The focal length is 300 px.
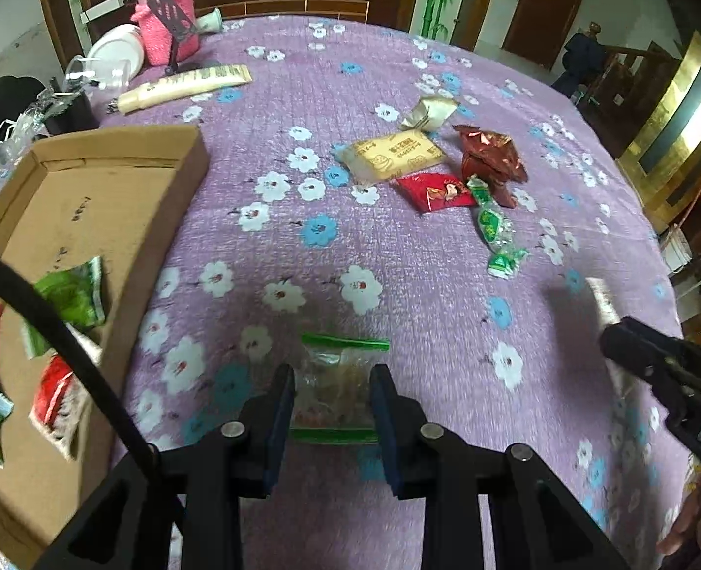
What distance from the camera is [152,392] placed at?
0.12 meters

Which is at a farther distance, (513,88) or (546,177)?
(513,88)

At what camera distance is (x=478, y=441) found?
0.13m

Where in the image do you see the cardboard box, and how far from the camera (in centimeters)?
(103,205), 15.4 centimeters

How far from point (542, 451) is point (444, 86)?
1.213 feet

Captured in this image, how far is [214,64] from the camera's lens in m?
0.27

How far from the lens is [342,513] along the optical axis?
108 millimetres

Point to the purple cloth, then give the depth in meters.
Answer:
[383,250], 0.173 meters

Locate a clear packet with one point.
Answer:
[340, 386]

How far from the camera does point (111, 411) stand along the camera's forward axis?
0.137 feet

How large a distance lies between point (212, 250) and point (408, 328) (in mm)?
114

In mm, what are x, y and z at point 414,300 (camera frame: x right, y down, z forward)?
(35, 8, 161)

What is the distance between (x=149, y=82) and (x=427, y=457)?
0.37 m

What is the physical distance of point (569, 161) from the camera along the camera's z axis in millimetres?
269

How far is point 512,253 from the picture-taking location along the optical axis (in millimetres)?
172

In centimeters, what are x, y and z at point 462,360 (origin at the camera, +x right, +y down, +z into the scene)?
(6.0, 3.9, 14.9)

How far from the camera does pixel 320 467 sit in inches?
4.60

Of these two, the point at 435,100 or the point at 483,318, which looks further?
the point at 435,100

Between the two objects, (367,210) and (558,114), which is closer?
(367,210)

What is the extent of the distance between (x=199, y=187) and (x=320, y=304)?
11.3 cm
